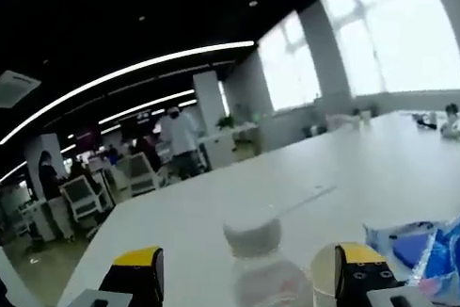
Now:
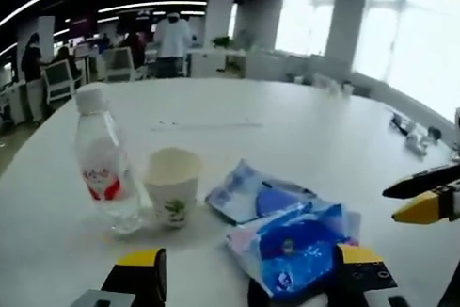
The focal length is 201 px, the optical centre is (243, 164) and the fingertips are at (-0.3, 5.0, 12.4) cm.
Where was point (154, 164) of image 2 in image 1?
[315, 269]
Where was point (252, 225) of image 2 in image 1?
[418, 274]
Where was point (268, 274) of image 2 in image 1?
out of view
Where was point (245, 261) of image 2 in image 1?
[441, 301]
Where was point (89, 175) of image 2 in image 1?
out of view
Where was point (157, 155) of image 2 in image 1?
[315, 260]
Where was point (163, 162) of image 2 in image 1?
[321, 264]
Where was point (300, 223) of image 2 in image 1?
[455, 246]
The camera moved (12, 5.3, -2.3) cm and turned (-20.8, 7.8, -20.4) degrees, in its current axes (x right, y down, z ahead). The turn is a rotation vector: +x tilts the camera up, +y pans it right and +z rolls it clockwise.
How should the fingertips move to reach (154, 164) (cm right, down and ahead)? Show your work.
Match in image 1: (315, 269)
Lens distortion: too large to triangulate
Depth by eye ≈ 22.4 cm
Right of the camera ≈ -10.6 cm
Down from the camera ≈ -0.1 cm
Offset = (right, down, depth) - fingertips = (-10.6, -0.1, 22.4) - (-0.3, 5.0, 12.4) = (-10.3, -5.1, 10.0) cm
Between the fingers? no
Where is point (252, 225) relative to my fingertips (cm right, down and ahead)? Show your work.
Match in image 1: (418, 274)
Lens distortion: too large to triangulate
Depth by eye ≈ 22.1 cm
Right of the camera ≈ 1.1 cm
Down from the camera ≈ 6.9 cm
Offset = (right, down, depth) - fingertips = (1.1, 6.9, 22.1) - (-0.3, 5.0, 12.4) = (1.4, 1.9, 9.7) cm
Between the fingers? no
